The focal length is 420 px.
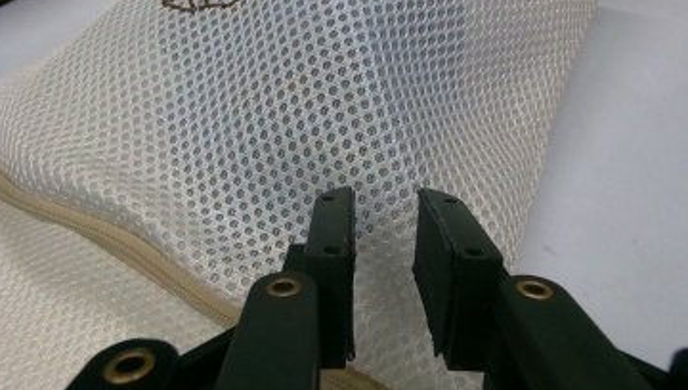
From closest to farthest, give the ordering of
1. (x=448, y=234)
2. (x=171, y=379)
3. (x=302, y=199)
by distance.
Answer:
1. (x=171, y=379)
2. (x=448, y=234)
3. (x=302, y=199)

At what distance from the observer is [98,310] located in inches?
5.68

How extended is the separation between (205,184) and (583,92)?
0.182 meters

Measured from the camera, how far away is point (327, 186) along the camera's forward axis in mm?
127

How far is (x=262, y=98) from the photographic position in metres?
0.145

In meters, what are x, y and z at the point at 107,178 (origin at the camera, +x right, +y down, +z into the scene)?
(-0.089, -0.006, 0.158)

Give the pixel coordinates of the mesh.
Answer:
(232,123)

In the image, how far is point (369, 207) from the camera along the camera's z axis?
0.119 m

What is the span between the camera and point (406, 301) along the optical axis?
4.04 inches

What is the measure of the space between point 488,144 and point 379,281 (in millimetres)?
78

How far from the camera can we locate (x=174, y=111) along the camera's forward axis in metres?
0.164

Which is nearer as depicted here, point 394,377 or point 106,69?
point 394,377

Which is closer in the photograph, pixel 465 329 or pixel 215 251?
pixel 465 329

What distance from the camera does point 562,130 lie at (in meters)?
0.188

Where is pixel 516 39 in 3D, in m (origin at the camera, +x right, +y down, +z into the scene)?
(0.073, -0.065, 0.174)

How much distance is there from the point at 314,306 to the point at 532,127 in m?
0.142

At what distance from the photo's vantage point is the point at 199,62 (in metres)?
0.167

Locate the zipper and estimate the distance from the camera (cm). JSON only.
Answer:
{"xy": [136, 253], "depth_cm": 14.6}

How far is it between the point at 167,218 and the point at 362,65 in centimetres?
8.2
